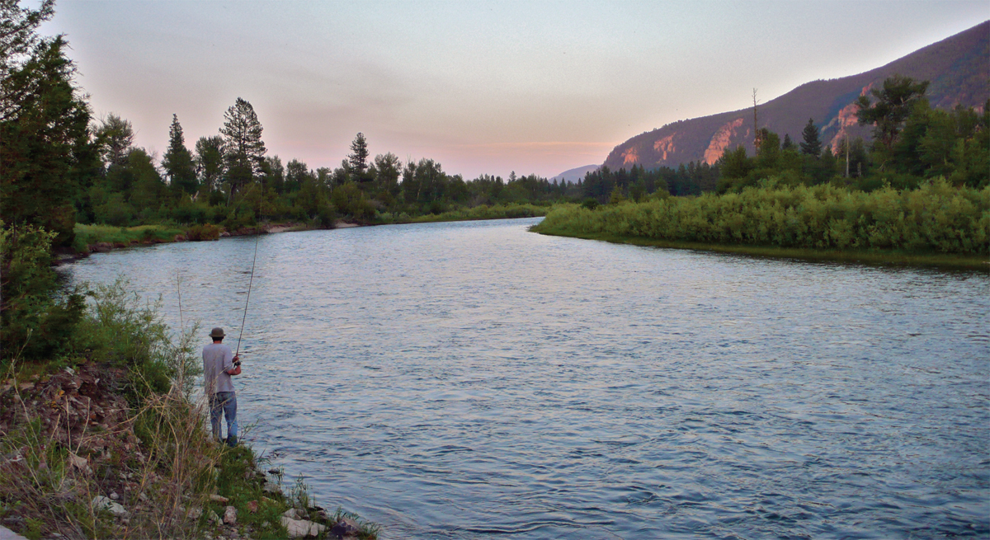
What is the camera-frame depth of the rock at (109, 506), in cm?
673.4
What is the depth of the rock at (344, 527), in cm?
772.3
